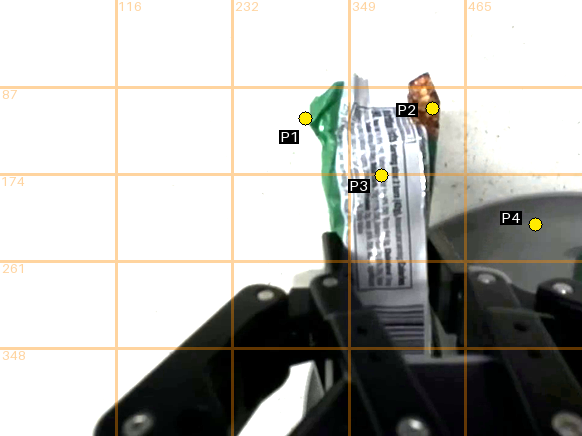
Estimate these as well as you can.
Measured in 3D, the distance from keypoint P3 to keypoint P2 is 3.5 cm.
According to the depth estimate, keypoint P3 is 15.3 cm from the camera.
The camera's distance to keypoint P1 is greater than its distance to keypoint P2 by 6.3 cm.
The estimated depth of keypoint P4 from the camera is 23.8 cm.
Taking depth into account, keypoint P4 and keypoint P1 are 13.6 cm apart.
